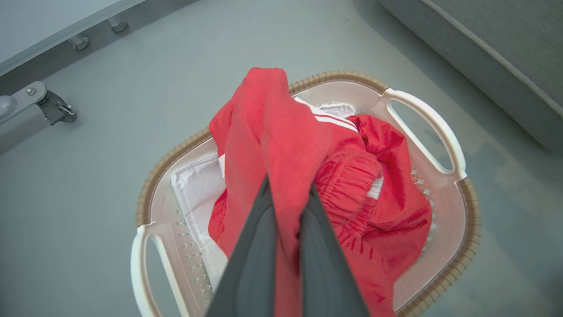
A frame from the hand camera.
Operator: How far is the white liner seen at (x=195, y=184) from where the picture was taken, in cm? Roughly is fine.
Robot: 25 cm
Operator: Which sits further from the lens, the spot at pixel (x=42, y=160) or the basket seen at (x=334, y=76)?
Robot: the spot at pixel (x=42, y=160)
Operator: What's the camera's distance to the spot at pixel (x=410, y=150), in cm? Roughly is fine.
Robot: 24 cm
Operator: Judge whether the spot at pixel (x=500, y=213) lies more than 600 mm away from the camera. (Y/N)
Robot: N
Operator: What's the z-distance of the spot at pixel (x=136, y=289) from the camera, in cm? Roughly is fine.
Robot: 16 cm
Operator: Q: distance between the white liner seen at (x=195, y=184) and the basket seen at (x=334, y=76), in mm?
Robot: 201 mm
